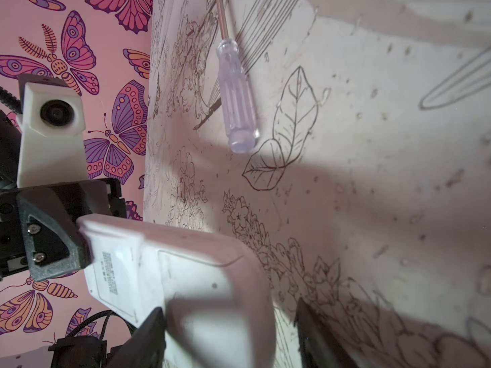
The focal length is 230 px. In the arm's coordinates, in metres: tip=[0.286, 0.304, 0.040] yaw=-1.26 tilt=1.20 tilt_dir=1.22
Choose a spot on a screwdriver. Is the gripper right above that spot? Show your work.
Screwdriver: pixel (239, 118)
Spot straight below the gripper: (228, 319)
Gap right in the image: about -0.017 m (measured parallel to the ground, though from here the point appears right of the landing spot)
Gap up in the image: about 0.092 m
Image right, in the arm's axes = (cos(yaw), sin(yaw)) = (cos(-1.26), sin(-1.26)) = (0.306, -0.952)
Image up, in the arm's axes = (-sin(yaw), cos(yaw)) = (0.952, 0.306)
Move = gap right * image right + gap up * image up = -0.017 * (0.306, -0.952) + 0.092 * (0.952, 0.306) = (0.082, 0.044) m
Goal = tip + move = (0.286, 0.304) + (0.082, 0.044) = (0.368, 0.348) m
Distance to move = sqrt(0.082^2 + 0.044^2) = 0.093 m
Lined up (within 0.02 m)? 0.093 >= 0.02, so no
